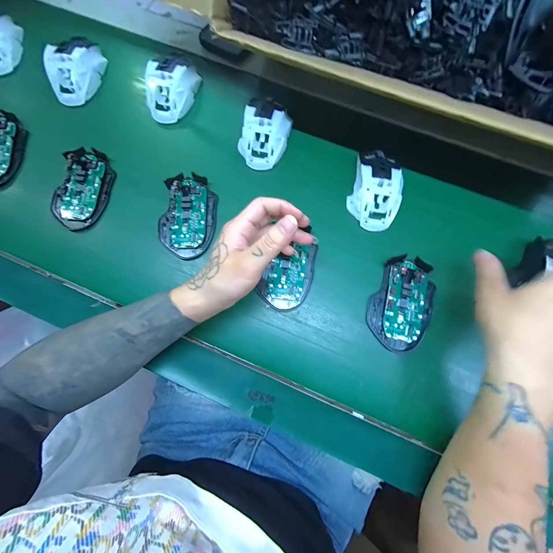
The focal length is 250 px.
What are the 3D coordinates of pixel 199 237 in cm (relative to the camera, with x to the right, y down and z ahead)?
(-10.2, -5.2, 33.4)

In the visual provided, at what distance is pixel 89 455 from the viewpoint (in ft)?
1.336

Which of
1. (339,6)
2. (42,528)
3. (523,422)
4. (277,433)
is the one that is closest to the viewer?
(42,528)

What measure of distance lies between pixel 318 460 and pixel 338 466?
3.1cm

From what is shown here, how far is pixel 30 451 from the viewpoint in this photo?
0.218 meters

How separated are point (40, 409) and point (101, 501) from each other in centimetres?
11.9

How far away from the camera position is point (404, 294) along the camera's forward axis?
31.3 centimetres

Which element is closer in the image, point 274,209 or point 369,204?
point 274,209

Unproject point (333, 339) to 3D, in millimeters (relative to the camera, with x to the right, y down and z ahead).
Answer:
(72, 79, 317)

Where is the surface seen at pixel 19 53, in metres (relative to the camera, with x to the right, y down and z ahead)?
(-0.415, -0.360, 0.407)

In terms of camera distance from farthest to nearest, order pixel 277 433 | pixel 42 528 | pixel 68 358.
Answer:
pixel 277 433 → pixel 68 358 → pixel 42 528

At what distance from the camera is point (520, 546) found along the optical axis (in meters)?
0.199

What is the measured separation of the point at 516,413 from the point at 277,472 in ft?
1.060

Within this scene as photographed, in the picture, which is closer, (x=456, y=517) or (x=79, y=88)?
(x=456, y=517)

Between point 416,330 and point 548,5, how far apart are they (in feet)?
1.213

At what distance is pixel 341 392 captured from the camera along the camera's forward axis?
1.060 ft

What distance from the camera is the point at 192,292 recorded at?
24.3 centimetres

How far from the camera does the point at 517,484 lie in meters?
0.208

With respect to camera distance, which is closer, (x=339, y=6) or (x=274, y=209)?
(x=274, y=209)

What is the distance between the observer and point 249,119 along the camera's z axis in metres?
0.341

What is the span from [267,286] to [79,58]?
445 mm

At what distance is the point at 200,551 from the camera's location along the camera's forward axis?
0.203 metres

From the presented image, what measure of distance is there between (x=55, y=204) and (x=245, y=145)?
0.275m
